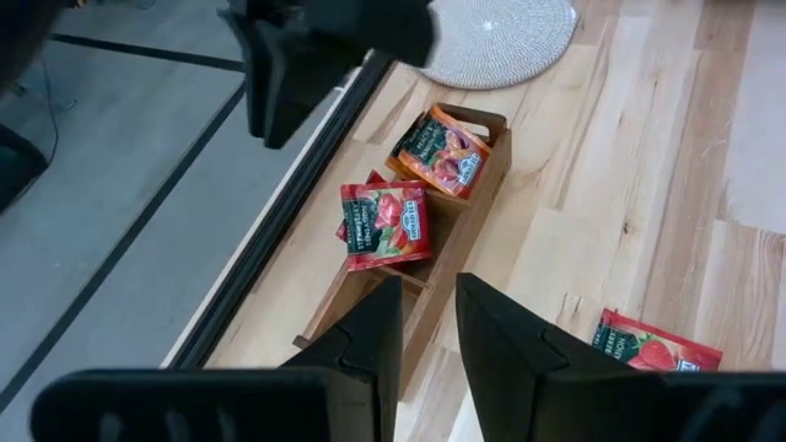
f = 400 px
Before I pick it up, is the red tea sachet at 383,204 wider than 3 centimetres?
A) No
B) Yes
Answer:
B)
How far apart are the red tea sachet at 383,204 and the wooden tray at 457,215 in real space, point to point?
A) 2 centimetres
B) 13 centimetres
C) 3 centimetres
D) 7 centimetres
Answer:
D)
